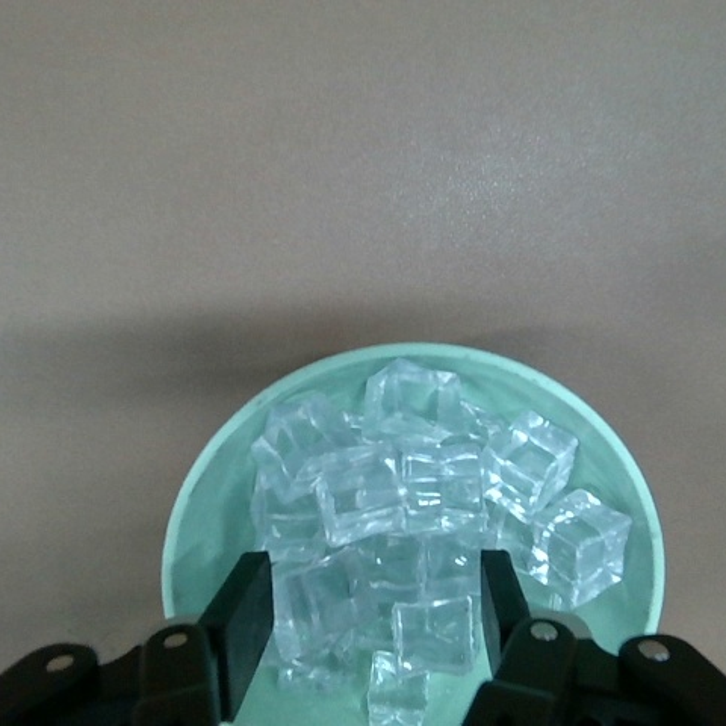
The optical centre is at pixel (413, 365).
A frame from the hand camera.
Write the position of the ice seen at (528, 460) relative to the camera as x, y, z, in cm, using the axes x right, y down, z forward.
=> 3.3, 2.7, 16.9
